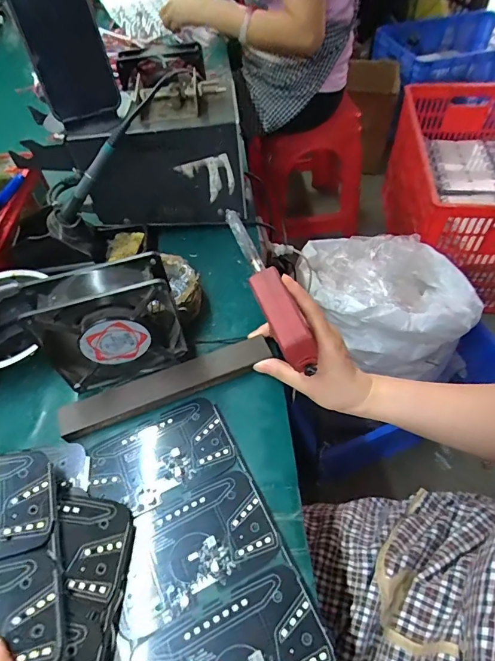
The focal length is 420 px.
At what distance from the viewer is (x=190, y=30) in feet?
3.118

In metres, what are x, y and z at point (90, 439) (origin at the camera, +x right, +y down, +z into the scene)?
(-0.145, 0.101, 0.384)

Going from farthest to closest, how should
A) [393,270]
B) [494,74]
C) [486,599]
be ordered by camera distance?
1. [494,74]
2. [393,270]
3. [486,599]

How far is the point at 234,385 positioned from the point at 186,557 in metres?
0.152

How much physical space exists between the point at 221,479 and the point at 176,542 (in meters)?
0.059

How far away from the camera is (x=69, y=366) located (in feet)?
1.298

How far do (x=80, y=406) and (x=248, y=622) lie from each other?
0.230 meters

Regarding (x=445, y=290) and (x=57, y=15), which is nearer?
(x=57, y=15)

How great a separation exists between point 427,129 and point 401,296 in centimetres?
116.2

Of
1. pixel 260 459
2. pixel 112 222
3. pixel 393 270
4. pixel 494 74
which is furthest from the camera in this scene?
pixel 494 74

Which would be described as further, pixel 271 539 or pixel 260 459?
pixel 260 459

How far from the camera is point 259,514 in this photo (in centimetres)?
33.9

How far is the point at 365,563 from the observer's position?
39.7 cm

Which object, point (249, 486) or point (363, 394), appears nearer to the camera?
point (249, 486)

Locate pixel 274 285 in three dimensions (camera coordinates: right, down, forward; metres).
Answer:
(0.023, -0.039, 0.359)

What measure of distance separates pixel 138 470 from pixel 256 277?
0.657 feet

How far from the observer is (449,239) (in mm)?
1209

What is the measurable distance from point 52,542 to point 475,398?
15.30 inches

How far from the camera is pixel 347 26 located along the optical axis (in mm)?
993

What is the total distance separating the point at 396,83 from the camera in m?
1.705

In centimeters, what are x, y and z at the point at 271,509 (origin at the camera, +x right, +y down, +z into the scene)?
(1.9, 14.7, 34.3)

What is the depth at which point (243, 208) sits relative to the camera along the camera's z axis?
53.3 centimetres

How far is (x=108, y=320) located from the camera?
13.97 inches
